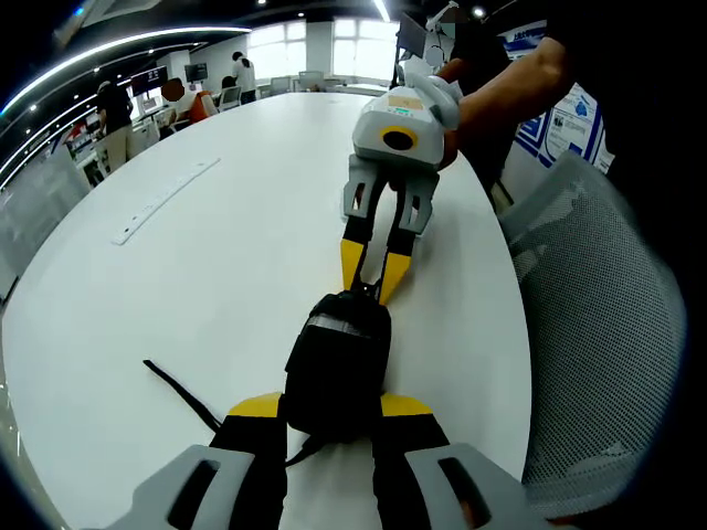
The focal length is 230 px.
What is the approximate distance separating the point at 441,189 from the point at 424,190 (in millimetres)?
214

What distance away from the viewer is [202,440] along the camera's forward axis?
0.13 metres

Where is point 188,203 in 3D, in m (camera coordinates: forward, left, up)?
(0.315, 0.253, 0.126)

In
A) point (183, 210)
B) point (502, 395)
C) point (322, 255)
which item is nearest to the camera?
point (502, 395)

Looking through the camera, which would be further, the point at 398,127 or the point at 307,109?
the point at 307,109

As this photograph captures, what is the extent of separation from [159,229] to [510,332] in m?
0.49

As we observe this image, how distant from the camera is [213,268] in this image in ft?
0.76

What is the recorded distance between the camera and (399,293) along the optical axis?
0.23 m

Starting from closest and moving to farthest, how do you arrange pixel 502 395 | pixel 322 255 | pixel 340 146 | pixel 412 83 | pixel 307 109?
pixel 412 83
pixel 502 395
pixel 322 255
pixel 340 146
pixel 307 109

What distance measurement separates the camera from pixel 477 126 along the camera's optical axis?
208 mm

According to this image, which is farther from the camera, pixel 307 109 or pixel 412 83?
pixel 307 109

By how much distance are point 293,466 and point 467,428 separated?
14.0 cm

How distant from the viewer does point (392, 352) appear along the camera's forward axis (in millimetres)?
187

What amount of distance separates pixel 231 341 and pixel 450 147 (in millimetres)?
290

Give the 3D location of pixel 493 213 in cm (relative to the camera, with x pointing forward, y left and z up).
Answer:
(34.2, -27.1, 11.7)

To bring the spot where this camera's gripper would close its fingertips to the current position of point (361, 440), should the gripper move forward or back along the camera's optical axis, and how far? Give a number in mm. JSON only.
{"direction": "forward", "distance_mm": 26}

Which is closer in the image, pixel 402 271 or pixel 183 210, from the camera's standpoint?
pixel 402 271

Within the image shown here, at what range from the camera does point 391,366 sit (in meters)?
0.18

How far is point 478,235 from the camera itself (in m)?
0.29

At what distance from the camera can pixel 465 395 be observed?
0.16m

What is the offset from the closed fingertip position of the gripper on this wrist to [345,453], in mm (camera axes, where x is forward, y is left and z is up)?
(19, 0, -67)

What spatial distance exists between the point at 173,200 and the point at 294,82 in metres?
4.77

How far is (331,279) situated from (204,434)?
185mm

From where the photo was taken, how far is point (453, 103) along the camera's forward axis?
0.12 meters

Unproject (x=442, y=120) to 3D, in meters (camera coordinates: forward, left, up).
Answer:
(0.141, -0.080, 0.125)

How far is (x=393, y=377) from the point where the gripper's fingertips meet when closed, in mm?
73

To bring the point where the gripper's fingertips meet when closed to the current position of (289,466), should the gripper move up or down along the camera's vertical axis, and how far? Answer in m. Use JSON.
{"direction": "down", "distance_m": 0.075}
